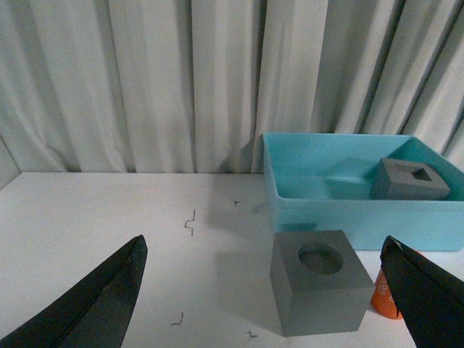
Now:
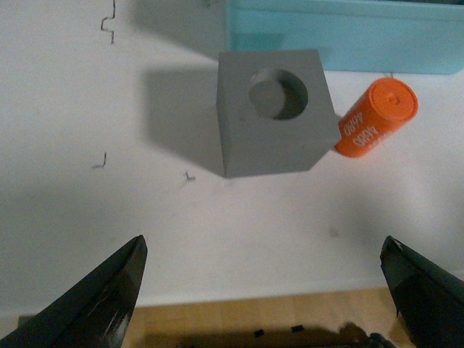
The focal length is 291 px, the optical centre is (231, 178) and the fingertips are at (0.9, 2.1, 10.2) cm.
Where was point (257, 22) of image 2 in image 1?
[296, 216]
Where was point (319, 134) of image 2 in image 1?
[357, 284]
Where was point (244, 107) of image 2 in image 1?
[297, 266]
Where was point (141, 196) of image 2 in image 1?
out of view
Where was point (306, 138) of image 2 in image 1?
[348, 287]
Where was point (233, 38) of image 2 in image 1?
[281, 226]
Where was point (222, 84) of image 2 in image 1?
[278, 252]
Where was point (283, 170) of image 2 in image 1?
[335, 326]
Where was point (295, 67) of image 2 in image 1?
[328, 240]
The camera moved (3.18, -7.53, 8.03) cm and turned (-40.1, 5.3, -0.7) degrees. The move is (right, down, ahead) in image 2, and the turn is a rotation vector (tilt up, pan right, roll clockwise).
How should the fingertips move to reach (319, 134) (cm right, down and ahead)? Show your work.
In image 1: (357, 284)
Lens distortion: small
With the camera's turn undone = (357, 284) rotated by (40.1, -5.3, 0.7) degrees = (325, 73)
Disparity in y = 73 - 134 = -61 px
Pixels from centre = 73 - 178 = -105 px
Depth = (focal length * move down - pixels from centre * move ahead) / disparity = (291 * (-7.53) - (-105) * 8.03) / (-61) = (-2191.23 - (-843.15)) / (-61) = -1348.08 / (-61) = 22.1 cm
Right of the camera = (x - centre x) * depth / focal length = (319 - 231) * 22.1 / 291 = 6.7 cm
Down from the camera = (y - centre y) * depth / focal length = (134 - 178) * 22.1 / 291 = -3.3 cm
From the fingertips = (right, down, depth) - fingertips = (6.7, -3.3, 22.1) - (0.9, 2.1, 10.2) = (5.8, -5.4, 11.9) cm
Would closing now pinch that exact spot? no
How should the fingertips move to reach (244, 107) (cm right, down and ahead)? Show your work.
In image 1: (297, 266)
Lens distortion: small
With the camera's turn undone = (297, 266) rotated by (40.1, -5.3, 0.7) degrees = (270, 54)
Disparity in y = 54 - 107 = -53 px
Pixels from centre = 54 - 178 = -124 px
Depth = (focal length * move down - pixels from centre * move ahead) / disparity = (291 * (-7.53) - (-124) * 8.03) / (-53) = (-2191.23 - (-995.72)) / (-53) = -1195.51 / (-53) = 22.6 cm
Right of the camera = (x - centre x) * depth / focal length = (244 - 231) * 22.6 / 291 = 1.0 cm
Down from the camera = (y - centre y) * depth / focal length = (107 - 178) * 22.6 / 291 = -5.5 cm
From the fingertips = (right, down, depth) - fingertips = (1.0, -5.5, 22.6) - (0.9, 2.1, 10.2) = (0.1, -7.6, 12.4) cm
Would closing now pinch that exact spot? no
